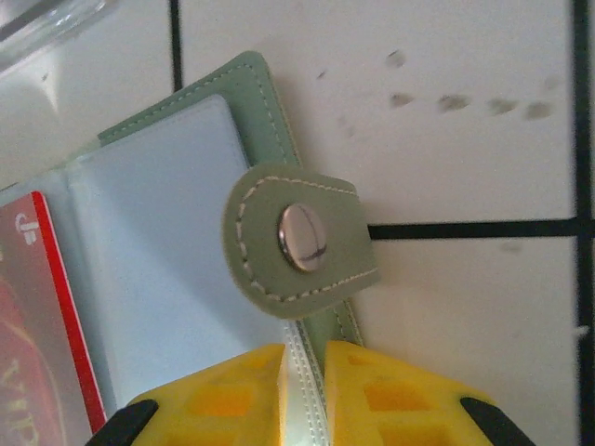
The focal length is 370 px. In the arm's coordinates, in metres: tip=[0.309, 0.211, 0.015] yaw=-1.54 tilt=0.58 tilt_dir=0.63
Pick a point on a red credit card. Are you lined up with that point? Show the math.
Red credit card: pixel (50, 401)
Spot straight below the gripper: (307, 359)
Gap right in the image ≈ -0.087 m
Gap up in the image ≈ -0.020 m
Image right, in the arm's axes = (cos(yaw), sin(yaw)) = (cos(-1.54), sin(-1.54)) = (0.031, -1.000)
Image up, in the arm's axes = (-sin(yaw), cos(yaw)) = (1.000, 0.031)
Move = gap right × image right + gap up × image up = -0.087 × (0.031, -1.000) + (-0.020) × (1.000, 0.031) = (-0.023, 0.086) m
Goal = tip + move = (0.309, 0.211) + (-0.023, 0.086) = (0.286, 0.297) m
Length of the move = √((-0.023)² + 0.086²) = 0.089 m
Lined up (within 0.02 m)? 0.089 ≥ 0.02, so no
